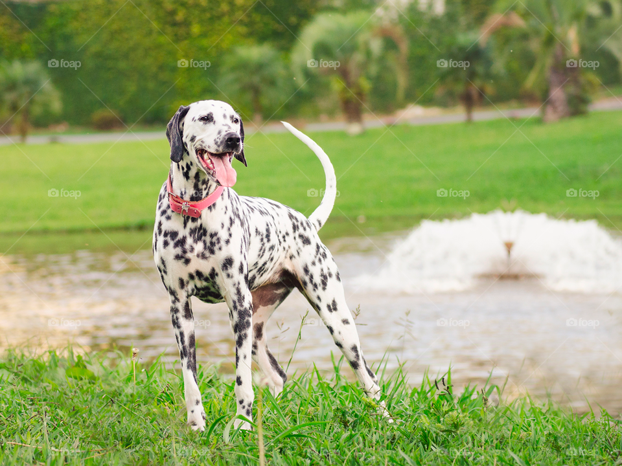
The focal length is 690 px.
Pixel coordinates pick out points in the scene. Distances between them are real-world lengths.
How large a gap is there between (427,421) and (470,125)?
1933 cm

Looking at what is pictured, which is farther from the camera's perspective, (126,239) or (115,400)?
(126,239)

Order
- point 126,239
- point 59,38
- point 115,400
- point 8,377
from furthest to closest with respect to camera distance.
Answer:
point 59,38
point 126,239
point 8,377
point 115,400

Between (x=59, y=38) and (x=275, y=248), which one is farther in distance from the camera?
(x=59, y=38)

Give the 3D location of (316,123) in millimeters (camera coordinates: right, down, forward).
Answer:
(199, -3967, 25047)

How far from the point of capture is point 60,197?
56.1 ft

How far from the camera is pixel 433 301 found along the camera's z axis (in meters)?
8.27

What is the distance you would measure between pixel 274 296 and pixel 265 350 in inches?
13.6

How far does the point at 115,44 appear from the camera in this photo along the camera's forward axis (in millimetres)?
26516

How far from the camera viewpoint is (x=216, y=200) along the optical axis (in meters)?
3.70

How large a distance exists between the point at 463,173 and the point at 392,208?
2848 millimetres

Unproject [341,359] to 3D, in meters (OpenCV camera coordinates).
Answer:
(0.21, 0.86, 4.72)

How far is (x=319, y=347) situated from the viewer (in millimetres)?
6352

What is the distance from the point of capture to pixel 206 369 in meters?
5.03

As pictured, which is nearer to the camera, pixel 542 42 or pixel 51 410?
pixel 51 410

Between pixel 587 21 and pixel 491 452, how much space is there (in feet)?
69.3

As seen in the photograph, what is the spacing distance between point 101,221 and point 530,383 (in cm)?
1140

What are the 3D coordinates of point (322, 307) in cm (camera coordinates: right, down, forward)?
(7, 45, 421)

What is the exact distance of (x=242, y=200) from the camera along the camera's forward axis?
4.13 m

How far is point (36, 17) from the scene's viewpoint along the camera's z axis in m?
27.2

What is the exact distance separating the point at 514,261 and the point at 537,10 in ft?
41.4

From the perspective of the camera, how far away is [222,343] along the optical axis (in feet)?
21.6

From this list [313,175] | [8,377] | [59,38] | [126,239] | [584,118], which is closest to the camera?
[8,377]
